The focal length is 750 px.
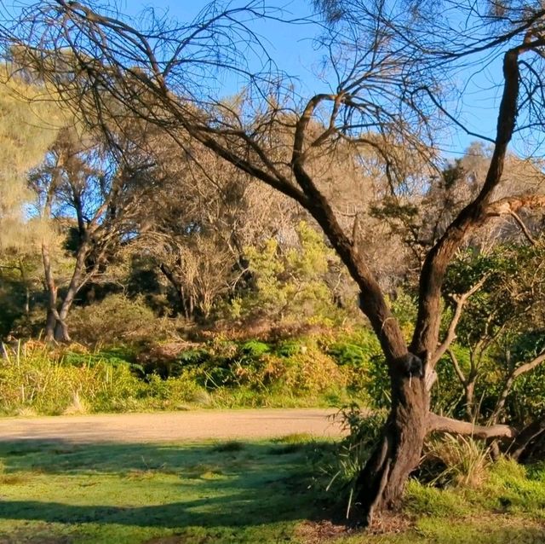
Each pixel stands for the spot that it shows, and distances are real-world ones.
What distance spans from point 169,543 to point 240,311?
21039 millimetres

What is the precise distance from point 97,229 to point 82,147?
15.7 meters

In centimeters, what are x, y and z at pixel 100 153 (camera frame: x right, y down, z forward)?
(-215, -147, 938)

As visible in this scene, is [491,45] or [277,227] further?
[277,227]

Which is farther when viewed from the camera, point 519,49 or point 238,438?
point 238,438

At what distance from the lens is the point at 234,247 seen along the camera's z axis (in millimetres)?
29922

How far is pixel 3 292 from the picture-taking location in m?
39.3

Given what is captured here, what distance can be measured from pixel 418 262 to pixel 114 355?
19.4 meters

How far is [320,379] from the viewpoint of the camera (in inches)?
857

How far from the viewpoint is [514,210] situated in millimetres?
6973

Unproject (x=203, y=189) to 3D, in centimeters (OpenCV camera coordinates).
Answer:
(-153, -184, 1688)

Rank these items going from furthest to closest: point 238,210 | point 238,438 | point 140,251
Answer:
point 140,251, point 238,210, point 238,438

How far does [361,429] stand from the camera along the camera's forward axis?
7695 millimetres

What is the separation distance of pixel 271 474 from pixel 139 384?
1493 centimetres

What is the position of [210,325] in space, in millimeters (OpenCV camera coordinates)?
(-2288, 1973, 27953)

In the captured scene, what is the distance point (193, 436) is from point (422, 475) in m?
6.68

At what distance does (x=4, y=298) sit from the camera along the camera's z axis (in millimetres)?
39531

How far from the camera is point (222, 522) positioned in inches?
254

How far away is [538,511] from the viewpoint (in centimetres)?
620

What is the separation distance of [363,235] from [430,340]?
555cm

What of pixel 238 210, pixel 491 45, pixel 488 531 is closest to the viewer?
pixel 488 531

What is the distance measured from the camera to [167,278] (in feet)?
114
